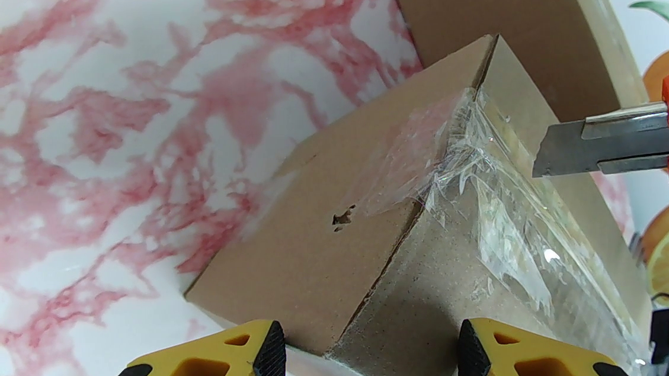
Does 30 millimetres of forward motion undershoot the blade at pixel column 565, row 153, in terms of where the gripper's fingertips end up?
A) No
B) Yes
A
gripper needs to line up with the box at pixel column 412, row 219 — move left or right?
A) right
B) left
A
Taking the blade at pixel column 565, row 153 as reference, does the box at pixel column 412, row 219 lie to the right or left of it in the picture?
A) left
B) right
A
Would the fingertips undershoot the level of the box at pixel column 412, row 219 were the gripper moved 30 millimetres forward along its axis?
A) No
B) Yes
A
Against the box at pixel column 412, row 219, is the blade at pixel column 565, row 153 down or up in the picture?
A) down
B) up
B
